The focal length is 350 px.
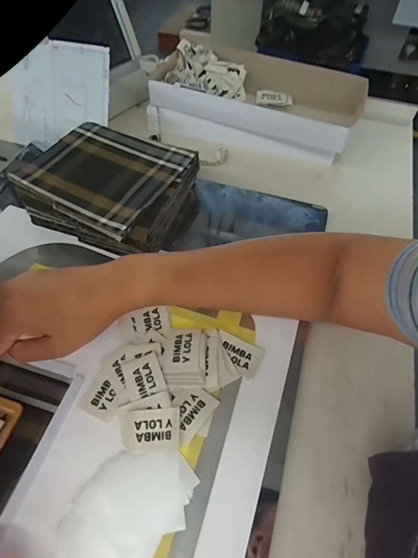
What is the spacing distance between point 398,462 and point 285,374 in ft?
0.39

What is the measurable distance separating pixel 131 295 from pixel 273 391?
0.16m

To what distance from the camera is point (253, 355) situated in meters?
0.34

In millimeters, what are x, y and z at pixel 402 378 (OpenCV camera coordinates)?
(198, 101, 356)

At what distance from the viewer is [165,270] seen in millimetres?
310

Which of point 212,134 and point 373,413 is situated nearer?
point 373,413

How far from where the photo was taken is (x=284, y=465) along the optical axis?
0.31m

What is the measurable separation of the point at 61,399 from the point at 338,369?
0.27 meters

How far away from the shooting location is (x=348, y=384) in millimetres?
350

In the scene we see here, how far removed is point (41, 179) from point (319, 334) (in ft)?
1.18

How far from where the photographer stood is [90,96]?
49.5 centimetres

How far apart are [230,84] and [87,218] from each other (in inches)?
13.12

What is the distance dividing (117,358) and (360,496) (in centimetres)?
24.8

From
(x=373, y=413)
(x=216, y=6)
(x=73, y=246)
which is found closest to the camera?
(x=373, y=413)

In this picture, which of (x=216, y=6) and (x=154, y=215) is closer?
(x=154, y=215)

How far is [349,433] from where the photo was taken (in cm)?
32.8

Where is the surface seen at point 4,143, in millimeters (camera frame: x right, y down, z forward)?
(-326, -216, 554)

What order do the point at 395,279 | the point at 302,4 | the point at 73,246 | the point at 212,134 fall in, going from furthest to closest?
the point at 302,4, the point at 212,134, the point at 73,246, the point at 395,279

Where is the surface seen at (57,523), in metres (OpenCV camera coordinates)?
(-0.116, 0.186, 0.265)

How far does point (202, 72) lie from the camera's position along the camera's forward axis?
1.825 ft

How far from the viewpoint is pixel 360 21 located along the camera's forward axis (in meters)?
1.78

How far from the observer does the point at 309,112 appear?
0.57 meters

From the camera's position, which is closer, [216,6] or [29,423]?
[29,423]
